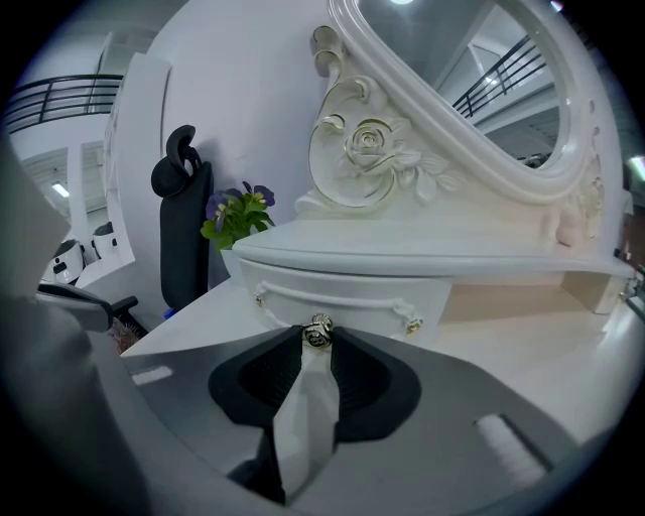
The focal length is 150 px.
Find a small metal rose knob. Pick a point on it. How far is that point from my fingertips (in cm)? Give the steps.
Where the fingertips would meet: at (312, 327), depth ~ 10.7 cm
Small metal rose knob: at (316, 334), depth ~ 10.3 cm
Ahead = object depth - fingertip depth = 10.3 - 10.7 = -0.4 cm
Right of the fingertips ~ 0.4 cm
Down from the fingertips ~ 0.4 cm
Straight-line distance = sqrt(ahead**2 + right**2 + down**2) = sqrt((-0.4)**2 + 0.4**2 + 0.4**2) = 0.7 cm
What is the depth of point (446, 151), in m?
0.132
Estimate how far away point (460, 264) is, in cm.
7.2
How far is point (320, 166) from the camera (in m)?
0.191
